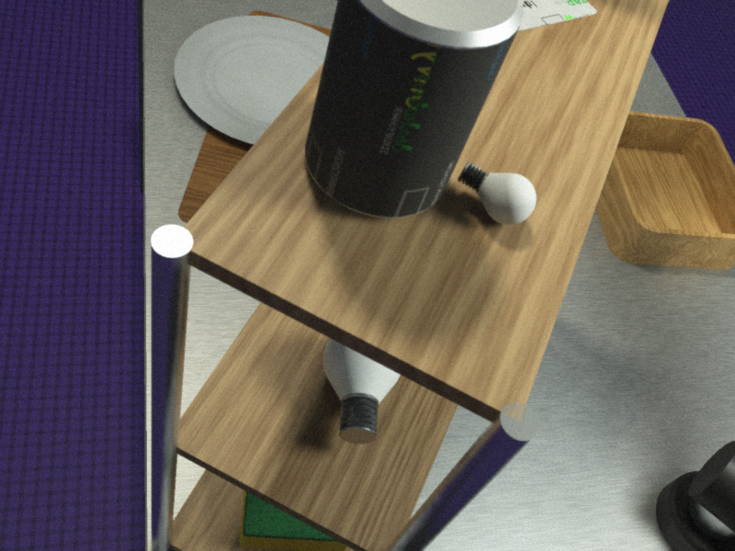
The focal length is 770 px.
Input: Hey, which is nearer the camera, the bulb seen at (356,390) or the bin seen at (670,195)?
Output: the bulb
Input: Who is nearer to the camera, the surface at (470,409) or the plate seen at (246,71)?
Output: the surface at (470,409)
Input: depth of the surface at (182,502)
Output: approx. 717 millimetres
